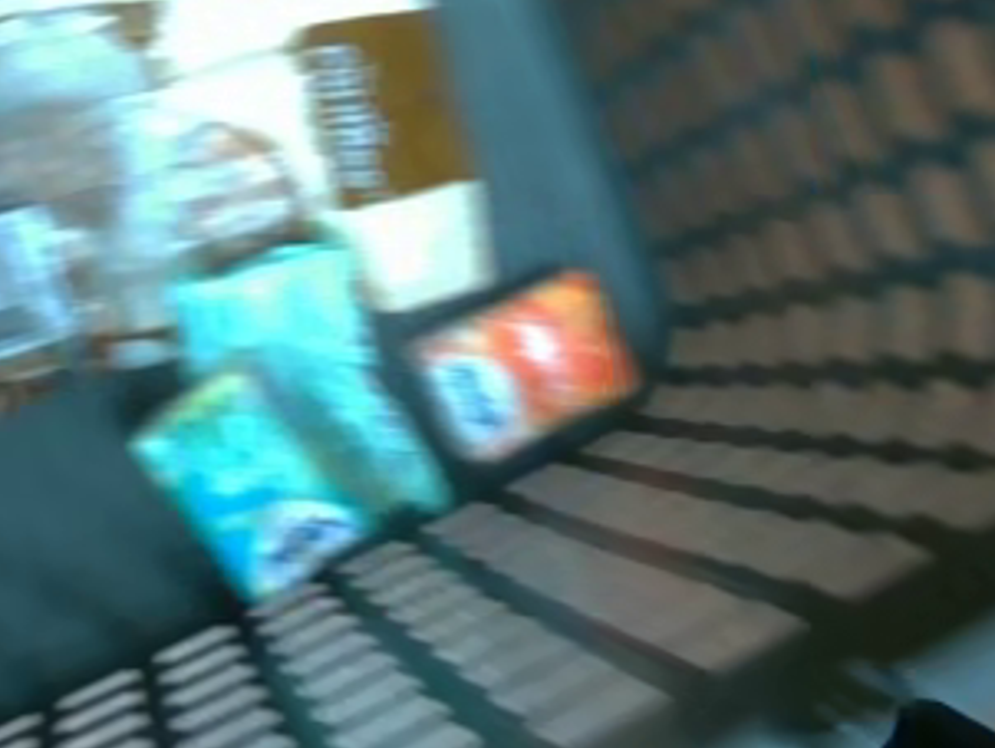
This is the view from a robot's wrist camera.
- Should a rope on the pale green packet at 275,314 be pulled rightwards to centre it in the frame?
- Yes.
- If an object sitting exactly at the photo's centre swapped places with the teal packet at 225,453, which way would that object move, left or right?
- Left.
